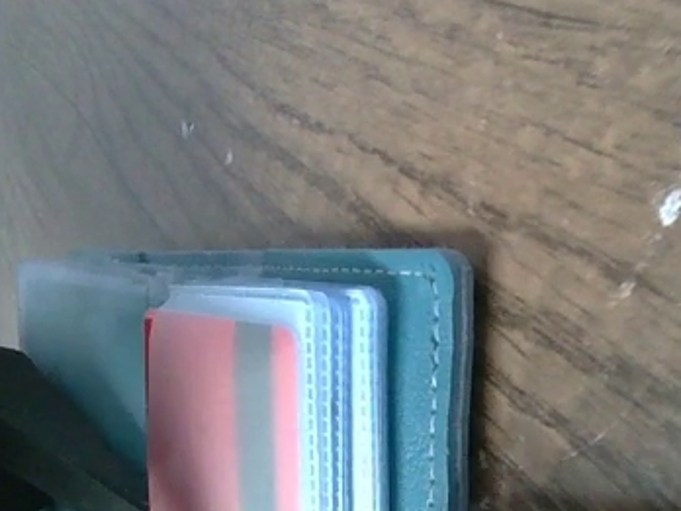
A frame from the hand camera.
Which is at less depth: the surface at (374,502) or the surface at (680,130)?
The surface at (680,130) is the nearer one.
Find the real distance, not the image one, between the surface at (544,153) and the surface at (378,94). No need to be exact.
approx 38 millimetres
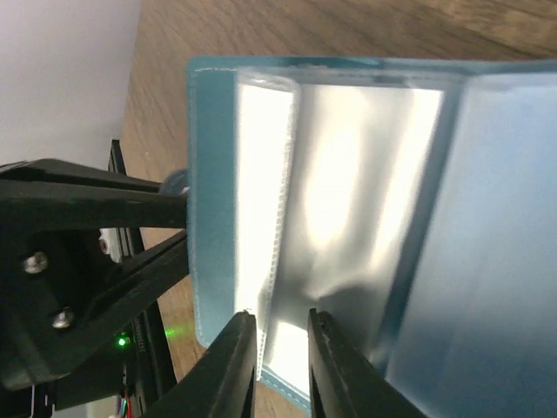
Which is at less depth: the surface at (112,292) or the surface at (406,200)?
The surface at (406,200) is the nearer one.
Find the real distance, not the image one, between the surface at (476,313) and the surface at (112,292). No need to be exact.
approx 115 millimetres
